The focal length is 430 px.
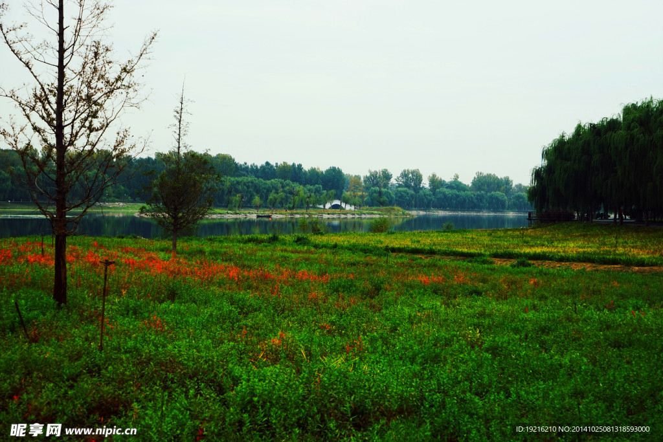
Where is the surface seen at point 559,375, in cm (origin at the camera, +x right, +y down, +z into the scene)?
(330, 224, 619)

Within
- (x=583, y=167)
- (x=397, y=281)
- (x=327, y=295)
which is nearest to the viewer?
(x=327, y=295)

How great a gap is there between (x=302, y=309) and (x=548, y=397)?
5.32 meters

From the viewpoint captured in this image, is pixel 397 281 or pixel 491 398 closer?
pixel 491 398

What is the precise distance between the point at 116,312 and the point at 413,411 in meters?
6.31

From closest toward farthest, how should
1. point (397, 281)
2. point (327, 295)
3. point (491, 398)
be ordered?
point (491, 398) < point (327, 295) < point (397, 281)

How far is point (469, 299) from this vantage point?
1150 cm

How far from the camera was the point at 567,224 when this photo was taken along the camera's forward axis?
159ft

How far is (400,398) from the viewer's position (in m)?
5.48

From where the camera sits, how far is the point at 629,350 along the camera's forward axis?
7289 mm

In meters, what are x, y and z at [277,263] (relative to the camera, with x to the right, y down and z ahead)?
(-2.28, 1.77, 18.02)

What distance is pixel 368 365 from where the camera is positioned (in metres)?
6.33

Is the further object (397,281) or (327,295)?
(397,281)

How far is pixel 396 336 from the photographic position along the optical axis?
25.7 feet

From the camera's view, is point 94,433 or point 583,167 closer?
point 94,433

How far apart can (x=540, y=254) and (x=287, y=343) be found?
74.8 feet

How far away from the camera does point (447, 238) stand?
38094 millimetres

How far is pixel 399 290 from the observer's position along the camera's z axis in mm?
12453

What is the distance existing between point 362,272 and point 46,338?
1104 centimetres

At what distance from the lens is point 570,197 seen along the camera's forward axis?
47.6 metres

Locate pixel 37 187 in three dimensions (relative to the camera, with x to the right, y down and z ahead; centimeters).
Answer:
(-553, -62, 806)

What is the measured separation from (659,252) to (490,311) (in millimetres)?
22447

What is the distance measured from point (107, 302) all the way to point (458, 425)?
25.2 feet
